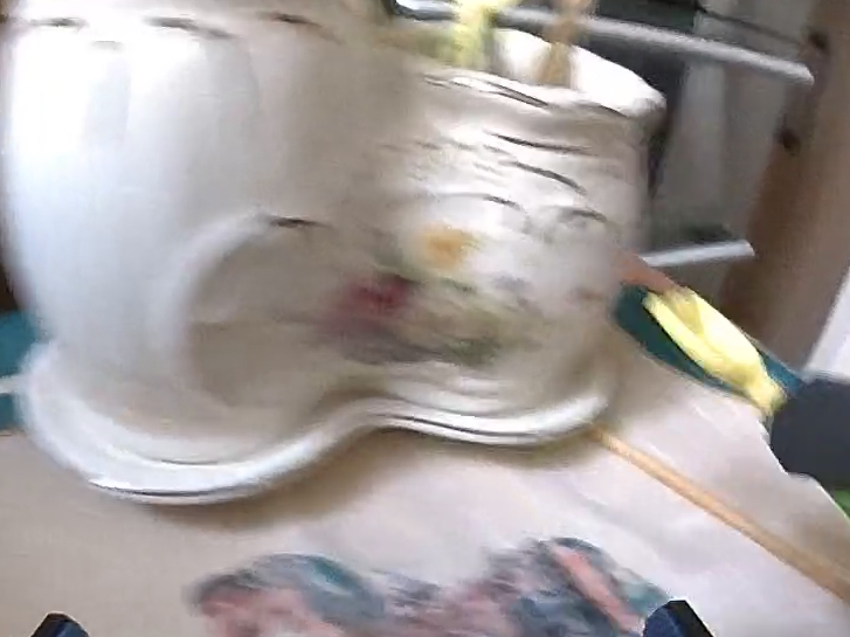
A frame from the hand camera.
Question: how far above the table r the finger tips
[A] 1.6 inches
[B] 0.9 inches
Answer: A

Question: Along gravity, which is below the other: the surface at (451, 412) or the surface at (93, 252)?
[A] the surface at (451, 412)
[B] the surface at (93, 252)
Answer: A

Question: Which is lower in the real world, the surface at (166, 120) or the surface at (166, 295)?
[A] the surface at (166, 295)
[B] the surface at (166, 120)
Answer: A

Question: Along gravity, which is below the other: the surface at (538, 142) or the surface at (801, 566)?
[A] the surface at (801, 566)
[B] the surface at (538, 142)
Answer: A

